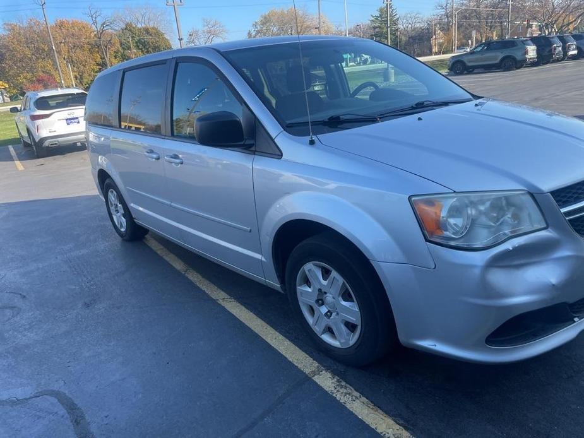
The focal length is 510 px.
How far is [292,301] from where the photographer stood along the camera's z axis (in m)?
3.23

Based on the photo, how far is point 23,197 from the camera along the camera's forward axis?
9.06 metres

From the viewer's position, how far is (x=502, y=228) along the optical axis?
89.5 inches

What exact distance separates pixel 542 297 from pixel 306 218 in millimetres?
1225

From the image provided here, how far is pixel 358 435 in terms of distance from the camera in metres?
2.48

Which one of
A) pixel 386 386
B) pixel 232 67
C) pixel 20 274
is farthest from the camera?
pixel 20 274

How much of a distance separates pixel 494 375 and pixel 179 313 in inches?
91.3

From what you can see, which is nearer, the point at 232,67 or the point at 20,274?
the point at 232,67

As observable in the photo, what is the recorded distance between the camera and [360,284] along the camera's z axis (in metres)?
2.64

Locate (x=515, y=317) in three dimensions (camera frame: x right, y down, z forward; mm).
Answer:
(1027, 451, 2322)

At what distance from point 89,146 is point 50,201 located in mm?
2999

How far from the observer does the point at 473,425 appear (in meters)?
2.45

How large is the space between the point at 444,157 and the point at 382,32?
6611 centimetres

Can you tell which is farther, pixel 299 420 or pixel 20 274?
pixel 20 274

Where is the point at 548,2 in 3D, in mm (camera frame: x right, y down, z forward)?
(28585, -24184, 56344)

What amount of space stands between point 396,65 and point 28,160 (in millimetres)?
12685

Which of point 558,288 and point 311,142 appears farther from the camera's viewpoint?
point 311,142

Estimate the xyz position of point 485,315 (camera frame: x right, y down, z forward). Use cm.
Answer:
(86, 43, 226)

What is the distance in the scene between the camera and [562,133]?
2861 mm

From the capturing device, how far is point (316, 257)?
2863 mm

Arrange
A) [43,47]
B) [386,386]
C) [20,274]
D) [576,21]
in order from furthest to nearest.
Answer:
[576,21]
[43,47]
[20,274]
[386,386]

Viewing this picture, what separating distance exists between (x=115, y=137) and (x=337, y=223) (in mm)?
3259

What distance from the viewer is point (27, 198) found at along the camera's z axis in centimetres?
897
